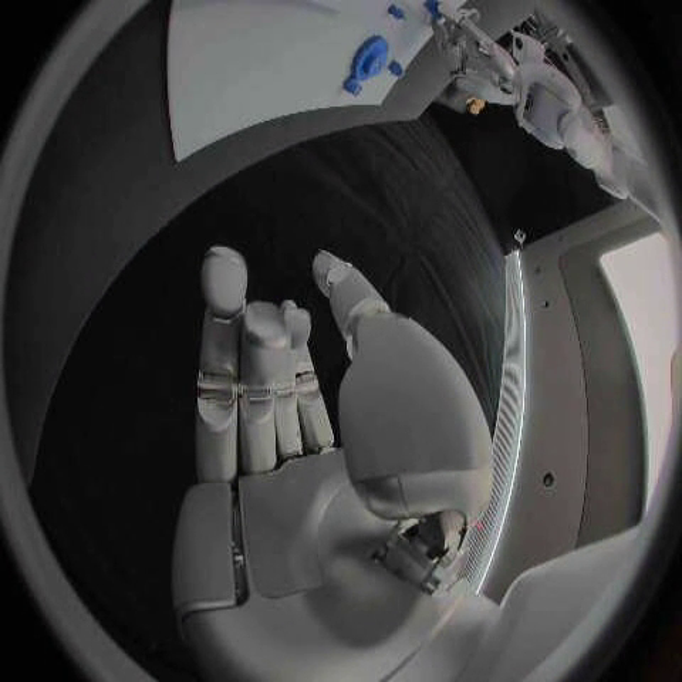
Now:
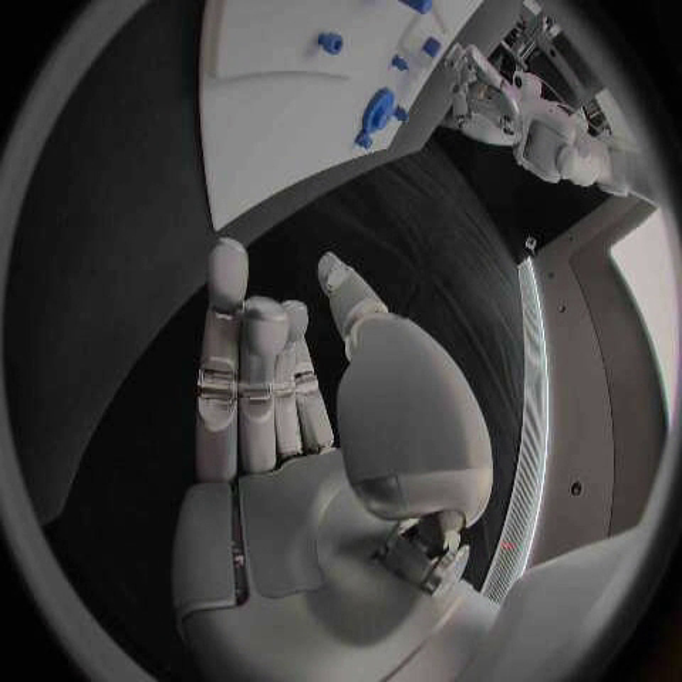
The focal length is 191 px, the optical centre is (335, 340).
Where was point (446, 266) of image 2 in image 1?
[432, 242]
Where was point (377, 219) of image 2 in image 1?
[364, 185]
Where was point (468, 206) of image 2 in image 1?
[459, 188]
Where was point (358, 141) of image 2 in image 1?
[346, 86]
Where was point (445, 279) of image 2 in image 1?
[430, 254]
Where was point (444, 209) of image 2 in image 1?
[434, 186]
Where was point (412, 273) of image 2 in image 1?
[397, 244]
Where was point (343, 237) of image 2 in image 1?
[327, 199]
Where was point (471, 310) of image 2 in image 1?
[453, 289]
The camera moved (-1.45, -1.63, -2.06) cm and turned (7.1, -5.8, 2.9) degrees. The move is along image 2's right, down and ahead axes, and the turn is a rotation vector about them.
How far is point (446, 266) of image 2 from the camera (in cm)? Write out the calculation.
In image 1: (432, 242)
Lens distortion: too large to triangulate
Depth by eye ~ 101.7 cm
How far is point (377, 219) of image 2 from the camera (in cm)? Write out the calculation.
In image 1: (364, 185)
Lens distortion: too large to triangulate
Depth by eye ~ 87.5 cm
